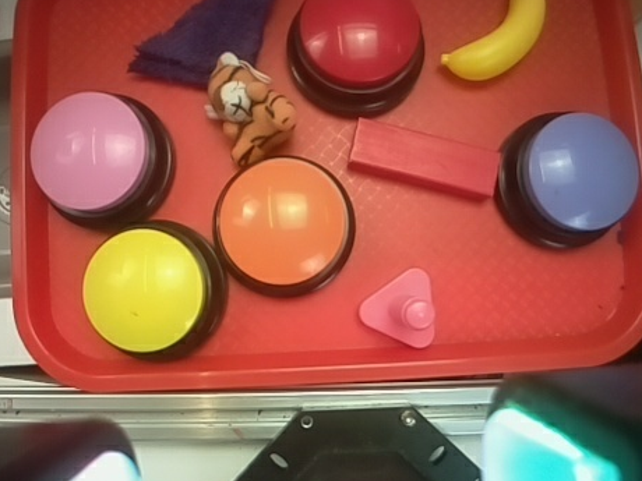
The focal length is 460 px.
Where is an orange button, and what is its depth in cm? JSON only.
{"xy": [286, 220], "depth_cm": 26.5}
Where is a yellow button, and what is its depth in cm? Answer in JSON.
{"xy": [148, 292], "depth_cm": 26.7}
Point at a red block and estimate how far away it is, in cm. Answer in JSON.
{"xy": [422, 158], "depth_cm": 28.6}
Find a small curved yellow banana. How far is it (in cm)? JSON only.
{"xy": [501, 31], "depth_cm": 28.4}
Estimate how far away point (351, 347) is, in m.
0.296
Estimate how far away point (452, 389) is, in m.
0.293
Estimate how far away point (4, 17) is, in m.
0.305
